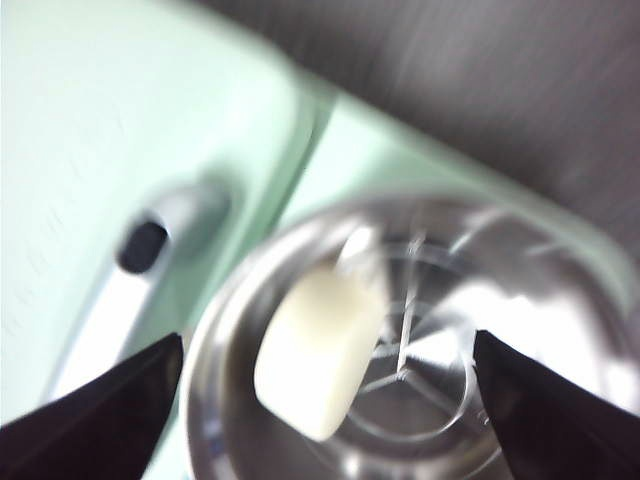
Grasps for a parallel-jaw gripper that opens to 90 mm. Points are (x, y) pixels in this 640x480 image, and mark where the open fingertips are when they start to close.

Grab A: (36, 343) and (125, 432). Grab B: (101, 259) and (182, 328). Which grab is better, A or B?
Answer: B

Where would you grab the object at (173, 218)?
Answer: [[110, 222], [196, 335]]

